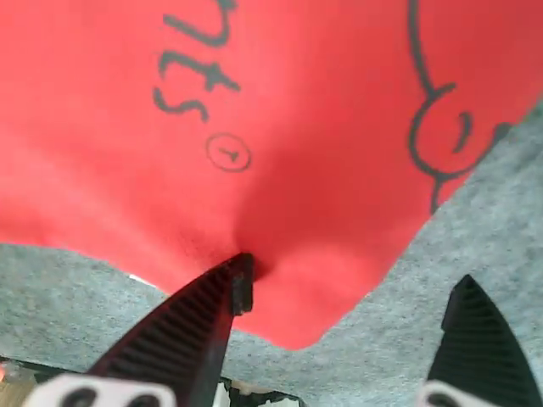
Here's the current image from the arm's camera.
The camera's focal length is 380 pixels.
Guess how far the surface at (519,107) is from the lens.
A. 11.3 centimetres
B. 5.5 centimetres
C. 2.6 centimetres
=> A
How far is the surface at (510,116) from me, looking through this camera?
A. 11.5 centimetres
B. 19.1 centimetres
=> A
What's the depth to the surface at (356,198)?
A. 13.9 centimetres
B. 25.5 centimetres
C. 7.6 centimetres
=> A
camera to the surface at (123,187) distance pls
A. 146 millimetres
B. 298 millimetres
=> A
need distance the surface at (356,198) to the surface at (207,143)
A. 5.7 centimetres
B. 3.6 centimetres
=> A
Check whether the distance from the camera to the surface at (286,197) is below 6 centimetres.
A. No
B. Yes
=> A
